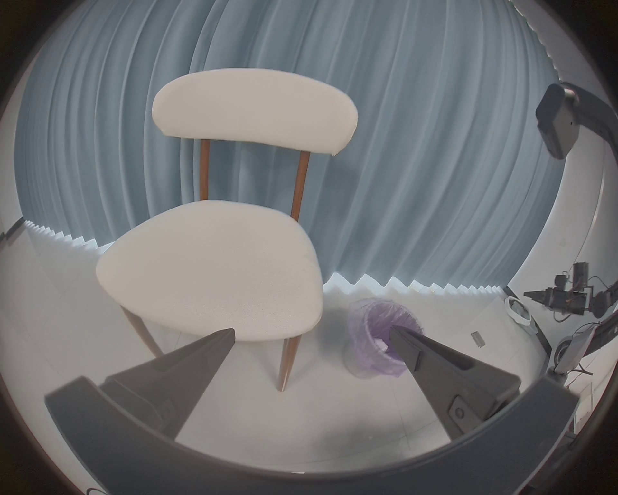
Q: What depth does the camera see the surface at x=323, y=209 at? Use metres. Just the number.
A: 0.696
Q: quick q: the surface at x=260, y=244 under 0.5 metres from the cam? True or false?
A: True
